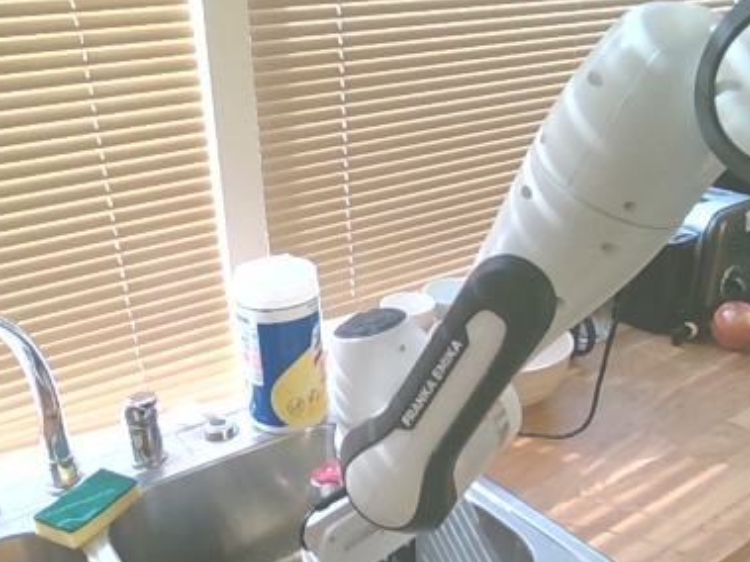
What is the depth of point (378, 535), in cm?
77.0
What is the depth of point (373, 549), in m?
0.769
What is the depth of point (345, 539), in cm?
74.3
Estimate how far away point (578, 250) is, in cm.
49.2
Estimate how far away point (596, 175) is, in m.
0.463
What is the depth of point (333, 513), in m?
0.740
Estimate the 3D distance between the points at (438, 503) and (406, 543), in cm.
25.1
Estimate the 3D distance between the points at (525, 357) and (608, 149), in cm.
14.3
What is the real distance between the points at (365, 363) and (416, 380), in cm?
12.9
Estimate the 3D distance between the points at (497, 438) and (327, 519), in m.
0.189
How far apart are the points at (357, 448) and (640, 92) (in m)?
0.320
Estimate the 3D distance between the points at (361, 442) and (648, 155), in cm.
29.0
